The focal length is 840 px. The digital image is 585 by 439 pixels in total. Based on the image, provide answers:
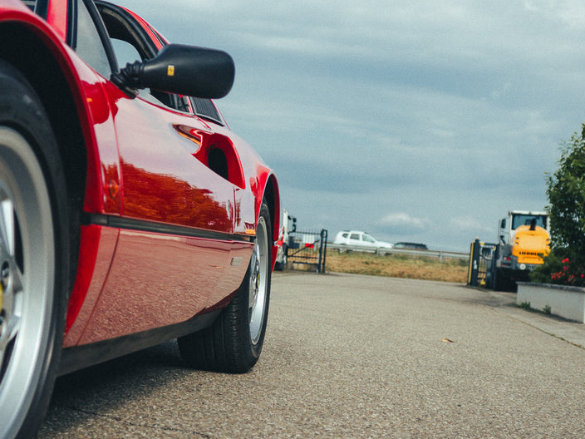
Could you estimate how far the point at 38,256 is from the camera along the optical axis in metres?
1.78

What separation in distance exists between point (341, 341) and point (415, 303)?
6.77 meters

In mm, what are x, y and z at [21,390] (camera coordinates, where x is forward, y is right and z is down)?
(1727, -570, 359)

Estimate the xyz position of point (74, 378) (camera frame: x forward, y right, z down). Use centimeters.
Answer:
(341, -90, 66)

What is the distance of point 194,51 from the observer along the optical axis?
2340 millimetres

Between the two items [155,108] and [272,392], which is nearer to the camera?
[155,108]

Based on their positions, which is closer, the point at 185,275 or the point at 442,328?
the point at 185,275

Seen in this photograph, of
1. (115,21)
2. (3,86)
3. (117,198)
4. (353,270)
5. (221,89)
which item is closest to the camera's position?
(3,86)

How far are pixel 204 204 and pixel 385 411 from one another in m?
1.19

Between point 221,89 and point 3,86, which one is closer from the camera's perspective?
point 3,86

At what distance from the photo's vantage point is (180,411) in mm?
2968

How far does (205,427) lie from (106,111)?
1.21 metres

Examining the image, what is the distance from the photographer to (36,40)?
166cm

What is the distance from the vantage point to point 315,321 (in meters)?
7.54

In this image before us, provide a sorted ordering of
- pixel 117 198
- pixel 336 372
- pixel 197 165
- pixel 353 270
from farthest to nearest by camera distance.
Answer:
1. pixel 353 270
2. pixel 336 372
3. pixel 197 165
4. pixel 117 198

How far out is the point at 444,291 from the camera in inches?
796

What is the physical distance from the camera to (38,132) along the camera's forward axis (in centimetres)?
165

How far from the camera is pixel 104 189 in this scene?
192cm

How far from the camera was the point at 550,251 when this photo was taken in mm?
14184

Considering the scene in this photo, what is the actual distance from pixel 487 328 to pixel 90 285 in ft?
24.1

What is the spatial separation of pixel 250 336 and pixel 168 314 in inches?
54.3

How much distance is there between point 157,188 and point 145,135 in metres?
0.15

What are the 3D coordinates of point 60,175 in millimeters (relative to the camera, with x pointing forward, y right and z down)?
(1764, -495, -95)
